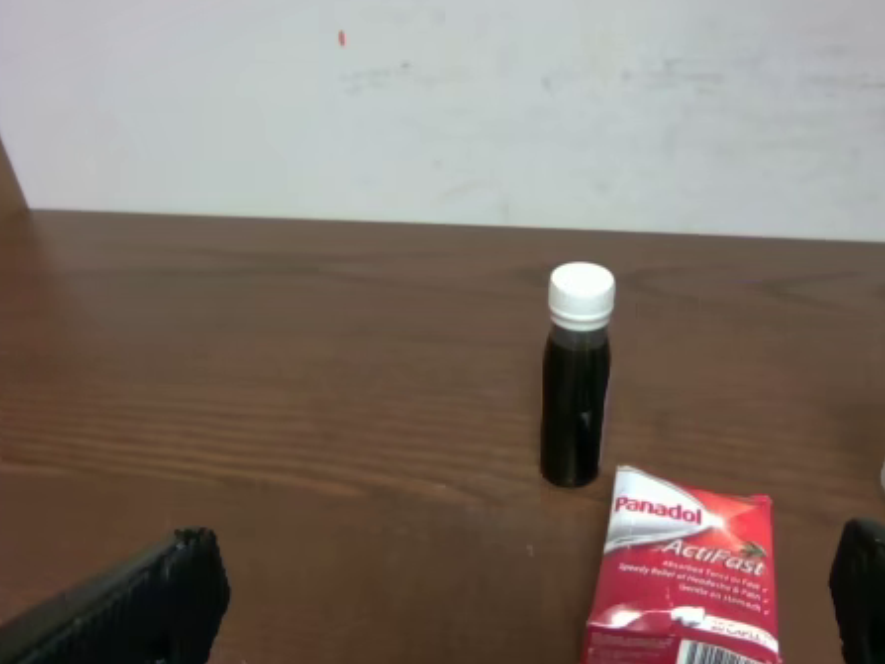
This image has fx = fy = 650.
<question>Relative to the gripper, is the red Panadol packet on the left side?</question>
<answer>No</answer>
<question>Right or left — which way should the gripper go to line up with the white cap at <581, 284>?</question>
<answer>Right</answer>
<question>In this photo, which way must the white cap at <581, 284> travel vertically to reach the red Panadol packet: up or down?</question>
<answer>Down</answer>
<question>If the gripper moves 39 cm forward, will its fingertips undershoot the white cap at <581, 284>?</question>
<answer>No</answer>
